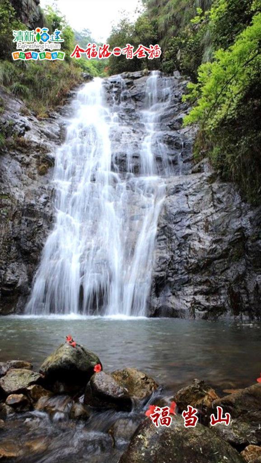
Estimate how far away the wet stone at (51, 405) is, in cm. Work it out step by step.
Edge pixels: (34, 406), (72, 404)
Physical span: about 39.2 cm
Span in the image = sqrt((72 - 34)^2 + (406 - 404)^2) = 38 px
Focal length: about 320 px
Depth = focal length * physical span / span in the image = 320 * 39.2 / 38 = 330.1 cm
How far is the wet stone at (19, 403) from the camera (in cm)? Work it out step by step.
Edge pixels: (5, 402), (30, 402)
Physical span: about 26.7 cm
Span in the image = 30 - 5 = 25 px
Depth = focal length * physical span / span in the image = 320 * 26.7 / 25 = 341.8 cm
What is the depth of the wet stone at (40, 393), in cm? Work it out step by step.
Edge pixels: (30, 398), (49, 390)
Physical span: about 22.1 cm
Span in the image = sqrt((49 - 30)^2 + (398 - 390)^2) = 21 px
Depth = focal length * physical span / span in the image = 320 * 22.1 / 21 = 336.8 cm
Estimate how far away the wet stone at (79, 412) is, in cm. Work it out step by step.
Edge pixels: (68, 414), (89, 414)
Physical span: about 20.4 cm
Span in the image = 89 - 68 = 21 px
Depth = focal length * physical span / span in the image = 320 * 20.4 / 21 = 310.9 cm
